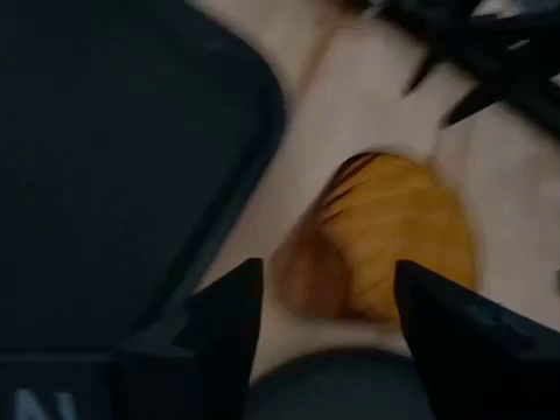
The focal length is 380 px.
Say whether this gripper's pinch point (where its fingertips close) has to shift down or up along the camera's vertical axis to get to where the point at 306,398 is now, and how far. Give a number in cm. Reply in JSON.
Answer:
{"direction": "down", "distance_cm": 9.6}

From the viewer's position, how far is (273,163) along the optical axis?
279mm

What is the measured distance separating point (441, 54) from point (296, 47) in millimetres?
168

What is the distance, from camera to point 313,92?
31.4cm

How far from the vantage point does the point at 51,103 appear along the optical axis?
0.768 feet

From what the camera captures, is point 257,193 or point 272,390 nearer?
point 272,390

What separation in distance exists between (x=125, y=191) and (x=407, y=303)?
7.50 inches

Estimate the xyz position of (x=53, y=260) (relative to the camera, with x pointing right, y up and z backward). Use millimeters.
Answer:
(-122, -28, -209)

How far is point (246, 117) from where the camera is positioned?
27.6cm

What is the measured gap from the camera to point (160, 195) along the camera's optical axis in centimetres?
23.9

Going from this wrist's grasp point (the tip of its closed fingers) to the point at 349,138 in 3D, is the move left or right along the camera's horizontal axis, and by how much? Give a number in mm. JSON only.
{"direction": "right", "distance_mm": 42}

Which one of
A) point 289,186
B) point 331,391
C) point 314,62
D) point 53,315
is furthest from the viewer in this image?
point 314,62

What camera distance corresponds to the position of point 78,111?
0.238 m

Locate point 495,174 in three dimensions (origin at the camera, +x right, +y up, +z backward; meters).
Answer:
(0.215, 0.035, -0.364)

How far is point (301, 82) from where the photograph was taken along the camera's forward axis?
31.3 centimetres

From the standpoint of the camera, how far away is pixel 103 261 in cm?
21.7

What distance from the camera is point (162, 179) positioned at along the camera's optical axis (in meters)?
0.243

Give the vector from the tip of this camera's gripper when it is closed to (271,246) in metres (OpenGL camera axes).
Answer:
(-0.021, -0.005, -0.150)

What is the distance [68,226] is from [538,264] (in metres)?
0.391

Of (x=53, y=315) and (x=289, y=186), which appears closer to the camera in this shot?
(x=53, y=315)

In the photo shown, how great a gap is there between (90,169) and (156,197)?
4.1 cm

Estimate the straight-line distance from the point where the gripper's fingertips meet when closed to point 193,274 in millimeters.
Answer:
134

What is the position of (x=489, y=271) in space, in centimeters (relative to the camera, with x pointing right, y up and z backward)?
(18.5, -5.4, -32.2)

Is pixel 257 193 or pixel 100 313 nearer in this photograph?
pixel 100 313

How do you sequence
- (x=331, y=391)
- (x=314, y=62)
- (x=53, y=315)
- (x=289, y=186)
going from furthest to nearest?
1. (x=314, y=62)
2. (x=289, y=186)
3. (x=331, y=391)
4. (x=53, y=315)

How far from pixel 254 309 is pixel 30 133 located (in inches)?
7.87

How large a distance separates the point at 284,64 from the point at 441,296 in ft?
0.898
